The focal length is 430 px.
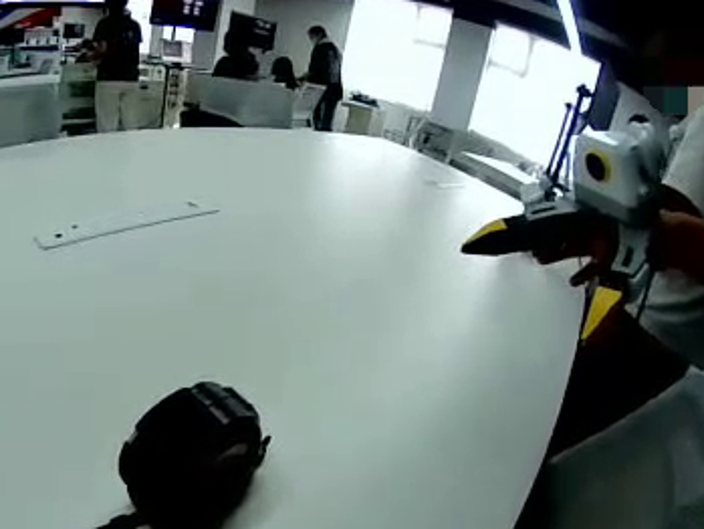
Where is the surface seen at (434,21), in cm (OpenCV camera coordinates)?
(133.5, -337.4, 516.8)

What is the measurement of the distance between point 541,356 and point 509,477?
0.269 metres

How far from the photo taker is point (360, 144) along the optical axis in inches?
65.04

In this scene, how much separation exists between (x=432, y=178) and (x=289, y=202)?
2.643 feet

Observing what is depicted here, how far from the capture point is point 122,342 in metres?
0.332

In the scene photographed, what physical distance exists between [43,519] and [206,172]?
0.745m

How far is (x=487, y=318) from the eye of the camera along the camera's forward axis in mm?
611

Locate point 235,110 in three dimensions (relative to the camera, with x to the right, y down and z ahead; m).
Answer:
(-0.511, -0.749, 1.880)

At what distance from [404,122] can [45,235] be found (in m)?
5.616

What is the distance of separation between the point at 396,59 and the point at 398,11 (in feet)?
2.586

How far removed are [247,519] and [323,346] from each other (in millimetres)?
210

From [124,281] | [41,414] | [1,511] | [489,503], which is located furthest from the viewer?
[124,281]

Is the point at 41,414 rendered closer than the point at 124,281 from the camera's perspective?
Yes

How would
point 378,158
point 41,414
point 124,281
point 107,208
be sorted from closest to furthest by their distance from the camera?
point 41,414 → point 124,281 → point 107,208 → point 378,158

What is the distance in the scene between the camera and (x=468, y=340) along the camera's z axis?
532mm

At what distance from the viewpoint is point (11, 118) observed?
83.6 centimetres

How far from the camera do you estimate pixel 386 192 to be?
1053mm

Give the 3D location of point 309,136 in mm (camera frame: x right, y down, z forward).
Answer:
(-137, -476, 1527)

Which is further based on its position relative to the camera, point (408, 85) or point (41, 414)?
point (408, 85)

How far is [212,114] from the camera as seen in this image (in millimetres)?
1884

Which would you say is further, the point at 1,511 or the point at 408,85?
the point at 408,85

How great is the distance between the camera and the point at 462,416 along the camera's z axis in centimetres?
39.4

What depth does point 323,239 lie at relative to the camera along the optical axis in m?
0.665
